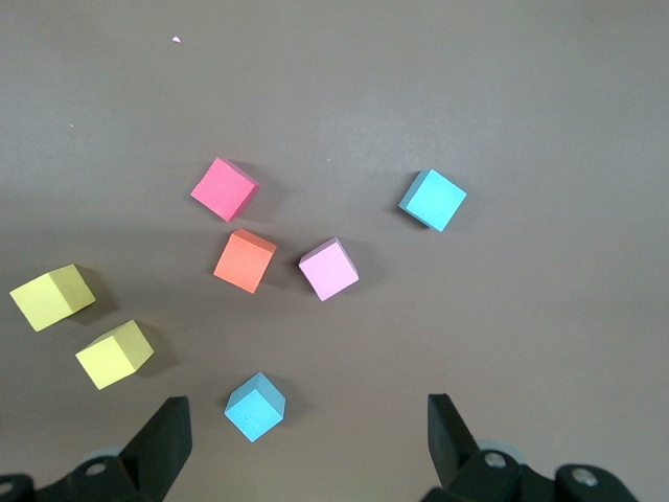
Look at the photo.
point <430, 299> z distance from camera (mm): 614
proximity winner point <112, 354> vs point <64, 451>: point <112, 354>
distance from camera to point <64, 425> (mm): 627
camera-to-point <436, 18> distance (mm): 546
